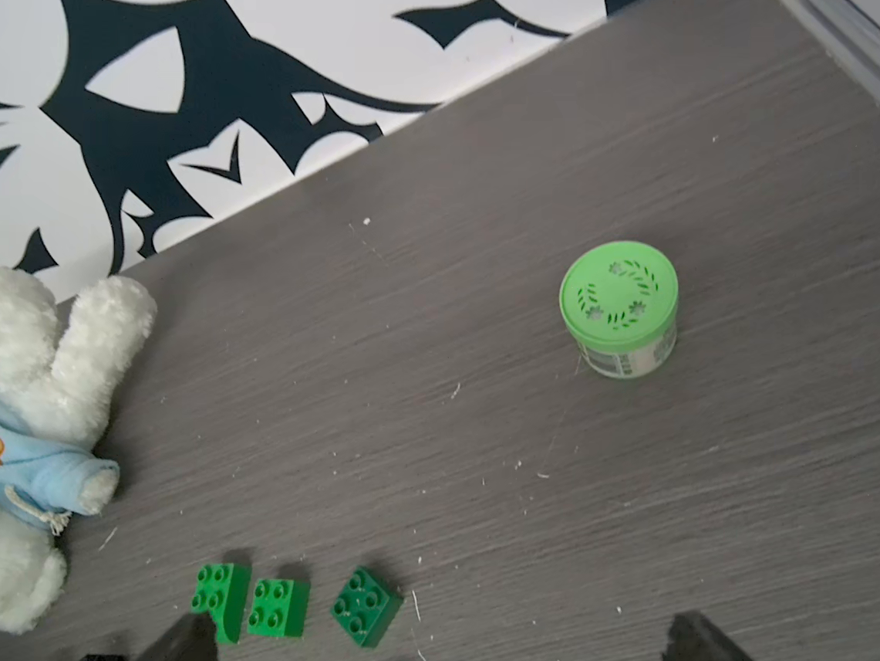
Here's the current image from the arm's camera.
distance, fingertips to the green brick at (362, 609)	25.2 cm.
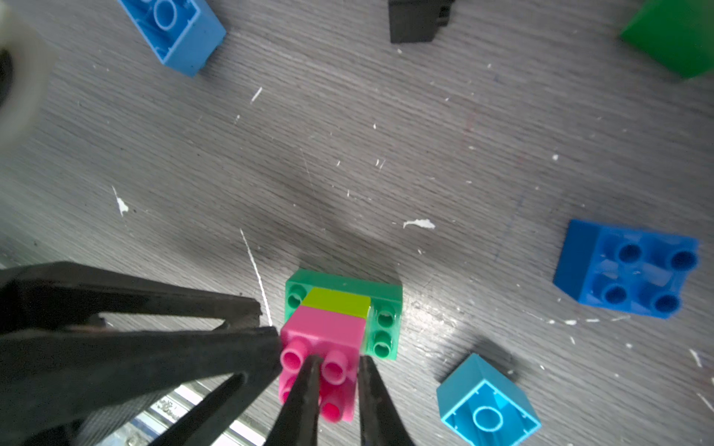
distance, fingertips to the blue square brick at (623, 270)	11.5 cm.
